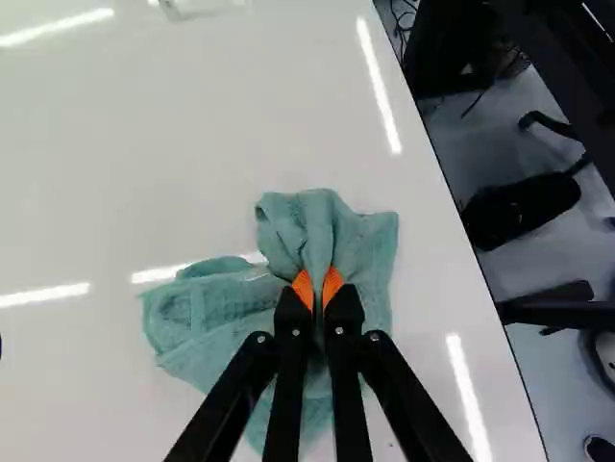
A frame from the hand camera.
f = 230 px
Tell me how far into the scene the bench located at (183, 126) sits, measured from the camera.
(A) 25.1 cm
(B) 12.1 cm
(A) 25.1 cm
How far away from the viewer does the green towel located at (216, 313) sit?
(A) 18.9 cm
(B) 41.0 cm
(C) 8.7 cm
(A) 18.9 cm
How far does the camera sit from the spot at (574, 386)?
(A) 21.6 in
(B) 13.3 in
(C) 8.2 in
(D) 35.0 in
(D) 35.0 in
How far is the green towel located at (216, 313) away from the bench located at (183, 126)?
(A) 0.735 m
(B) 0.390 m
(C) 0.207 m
(C) 0.207 m
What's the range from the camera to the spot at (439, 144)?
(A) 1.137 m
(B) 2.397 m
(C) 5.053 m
(A) 1.137 m
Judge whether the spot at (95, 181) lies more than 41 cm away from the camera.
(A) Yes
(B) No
(B) No
